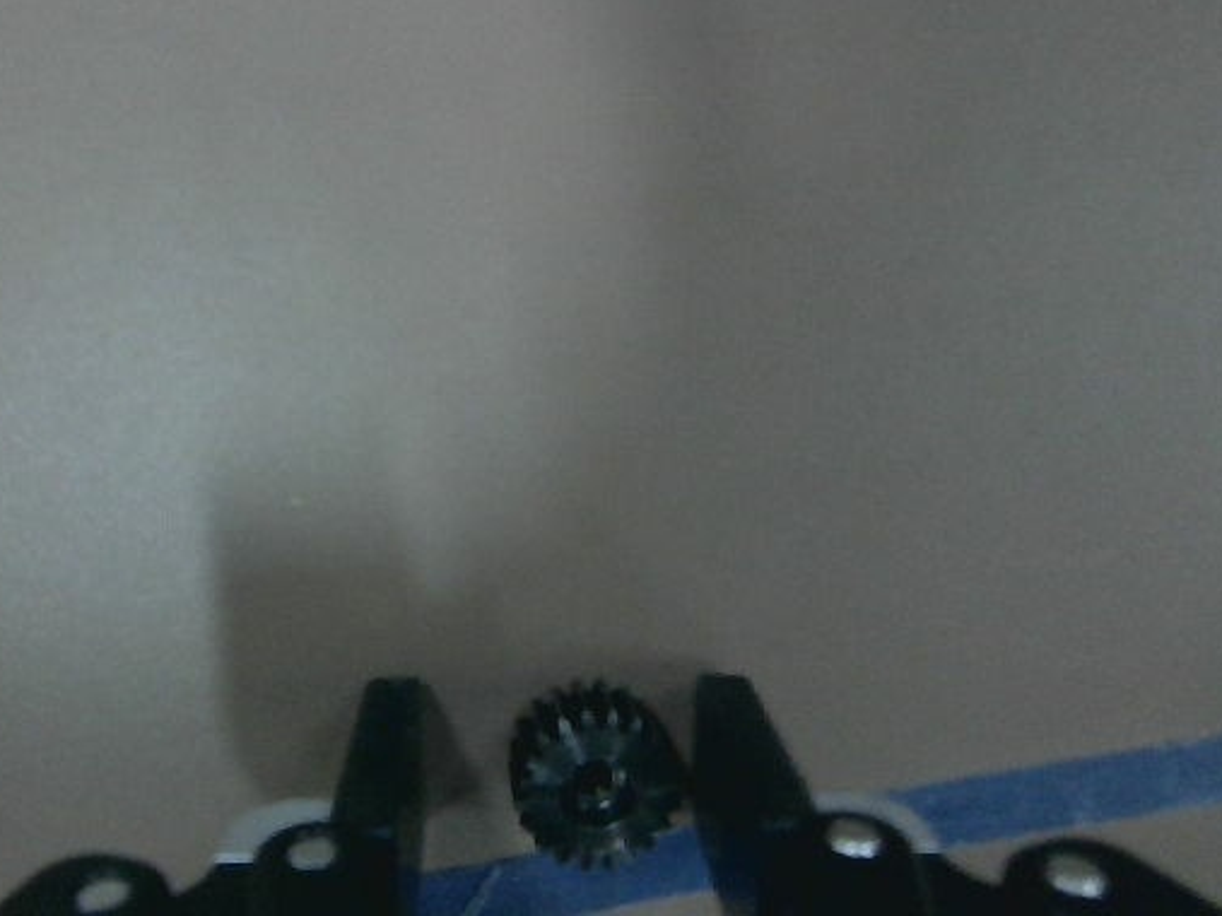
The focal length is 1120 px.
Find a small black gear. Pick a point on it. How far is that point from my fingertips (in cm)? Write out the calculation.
Where the fingertips would meet: at (558, 742), depth ~ 16.0 cm
Small black gear: at (596, 770), depth ~ 15.0 cm
Forward = object depth - fingertip depth = 15.0 - 16.0 = -1.0 cm
Right of the fingertips ~ 0.4 cm
Down from the fingertips ~ 0.0 cm
Total distance = sqrt(forward**2 + right**2 + down**2) = sqrt((-1.0)**2 + 0.4**2 + 0.0**2) = 1.1 cm
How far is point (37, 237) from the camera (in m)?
0.15
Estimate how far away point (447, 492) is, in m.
0.15
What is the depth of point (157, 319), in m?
0.15
